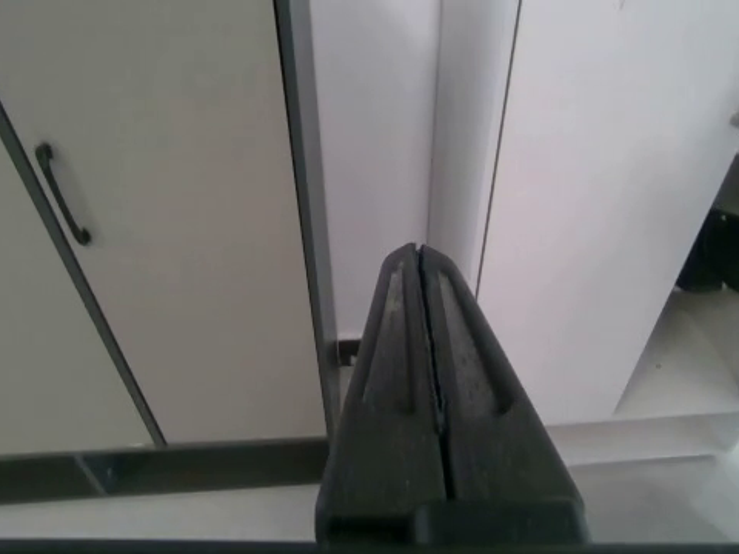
Question: What's the camera-distance offset of pixel <0, 405> beyond pixel <578, 270>?
Options: 19 centimeters | 11 centimeters | 6 centimeters
Answer: 11 centimeters

Question: I want the one farther from the camera, pixel <387, 153> or pixel <738, 31>.
Options: pixel <387, 153> | pixel <738, 31>
Answer: pixel <387, 153>

Question: For the log: distance between pixel <94, 337> and pixel <664, 259>?
Options: 35 centimeters | 69 centimeters
Answer: 69 centimeters

